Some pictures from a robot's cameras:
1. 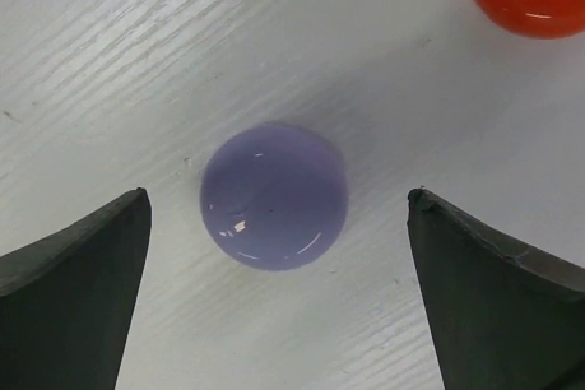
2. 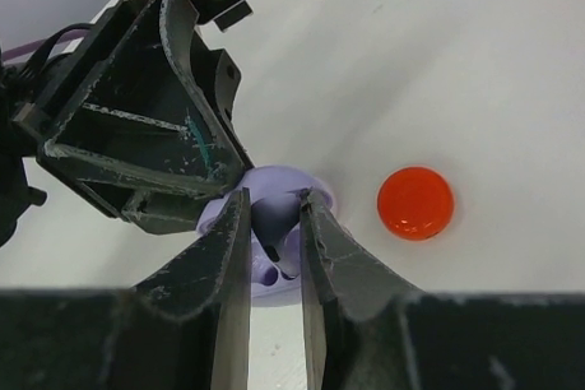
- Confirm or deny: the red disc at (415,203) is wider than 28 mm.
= Yes.
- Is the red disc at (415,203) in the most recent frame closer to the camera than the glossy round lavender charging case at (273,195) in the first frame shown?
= No.
